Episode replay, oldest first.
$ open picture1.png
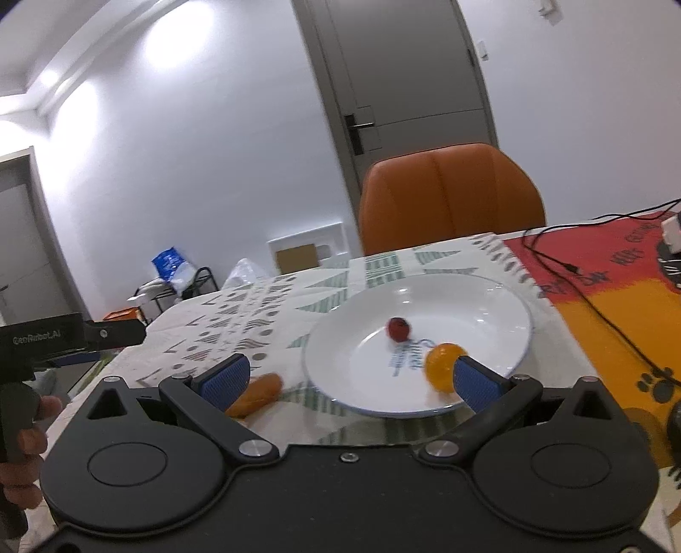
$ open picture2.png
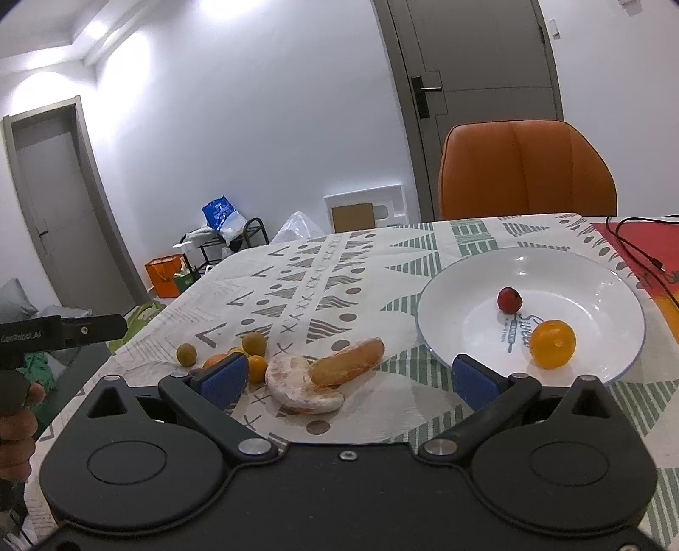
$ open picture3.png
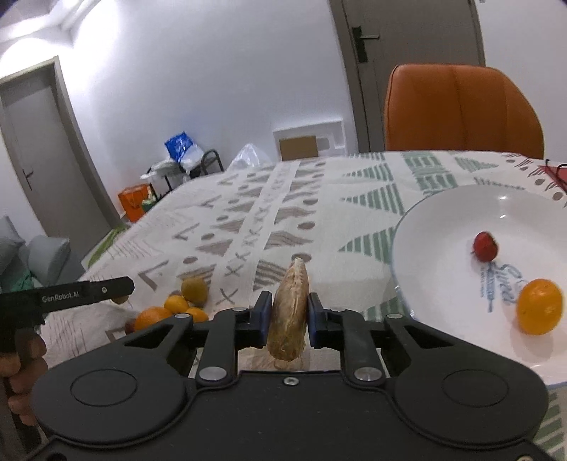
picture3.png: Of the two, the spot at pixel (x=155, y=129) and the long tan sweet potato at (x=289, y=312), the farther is the spot at pixel (x=155, y=129).
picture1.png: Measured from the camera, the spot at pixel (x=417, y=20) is 1289 millimeters away.
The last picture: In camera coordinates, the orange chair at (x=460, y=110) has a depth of 541 millimeters.
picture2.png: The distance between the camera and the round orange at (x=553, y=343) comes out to 199 millimeters.
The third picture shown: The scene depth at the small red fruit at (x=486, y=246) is 175 millimeters.
